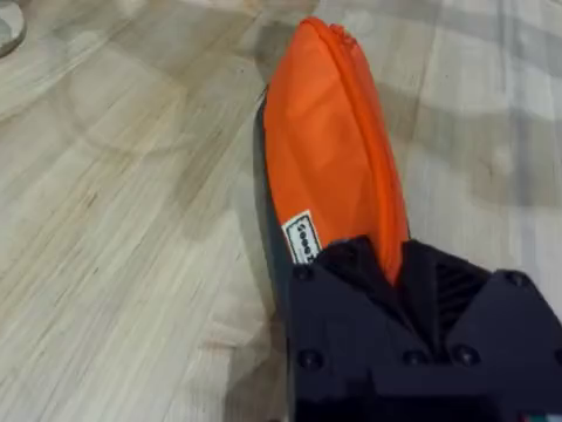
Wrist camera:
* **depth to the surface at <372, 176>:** 7.8 in.
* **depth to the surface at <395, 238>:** 7.3 in.
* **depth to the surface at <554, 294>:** 12.2 in.
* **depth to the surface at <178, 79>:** 13.9 in.
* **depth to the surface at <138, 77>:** 13.5 in.
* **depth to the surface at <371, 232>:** 7.6 in.
